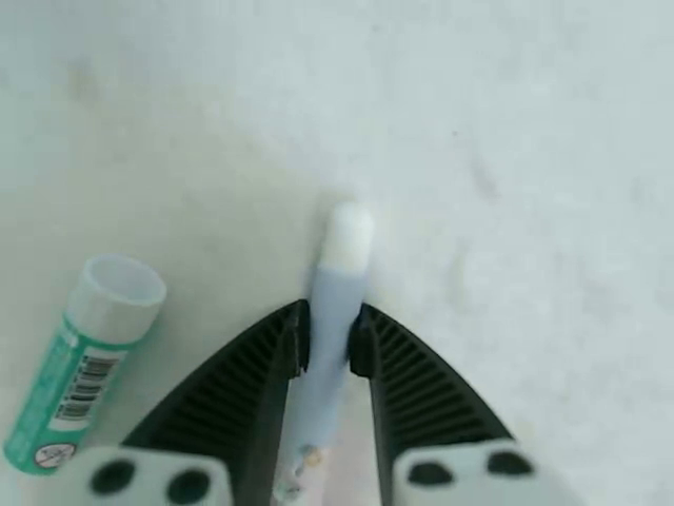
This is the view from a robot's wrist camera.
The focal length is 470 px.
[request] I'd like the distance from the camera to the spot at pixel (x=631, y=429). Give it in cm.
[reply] It's roughly 13.1 cm from the lens.
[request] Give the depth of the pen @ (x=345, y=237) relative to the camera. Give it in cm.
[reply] I'd say 12.5 cm.
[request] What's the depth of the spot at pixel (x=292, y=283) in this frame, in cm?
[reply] 13.1 cm.
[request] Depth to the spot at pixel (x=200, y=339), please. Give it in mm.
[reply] 137 mm from the camera.
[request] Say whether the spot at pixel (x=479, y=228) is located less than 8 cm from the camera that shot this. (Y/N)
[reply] N.
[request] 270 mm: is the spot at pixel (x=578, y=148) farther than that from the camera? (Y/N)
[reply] N.
